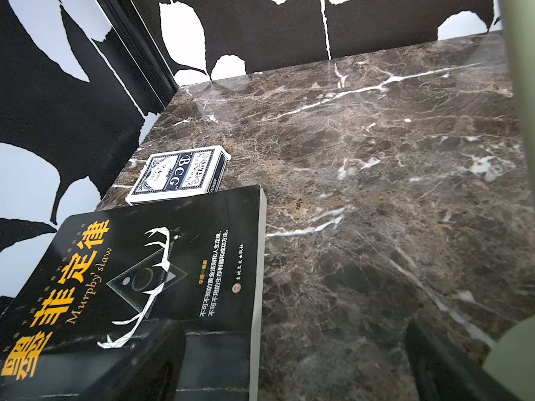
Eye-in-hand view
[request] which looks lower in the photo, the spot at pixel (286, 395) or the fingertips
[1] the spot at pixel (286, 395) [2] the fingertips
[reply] 1
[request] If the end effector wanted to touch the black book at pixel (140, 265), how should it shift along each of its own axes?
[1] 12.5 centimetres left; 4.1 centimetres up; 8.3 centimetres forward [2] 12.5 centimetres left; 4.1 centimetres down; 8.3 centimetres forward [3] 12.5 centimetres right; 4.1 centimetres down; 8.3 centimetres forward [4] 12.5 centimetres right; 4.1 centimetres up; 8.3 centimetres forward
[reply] 2
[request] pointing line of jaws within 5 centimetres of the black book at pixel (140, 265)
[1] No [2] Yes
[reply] 1
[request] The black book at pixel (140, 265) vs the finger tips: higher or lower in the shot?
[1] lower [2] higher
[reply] 2
